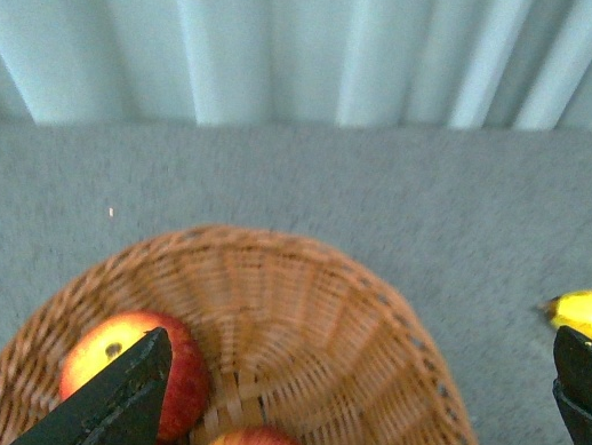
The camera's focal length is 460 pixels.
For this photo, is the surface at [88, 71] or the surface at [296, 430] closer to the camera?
the surface at [296, 430]
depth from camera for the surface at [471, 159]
0.439 meters
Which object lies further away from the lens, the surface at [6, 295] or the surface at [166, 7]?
the surface at [166, 7]
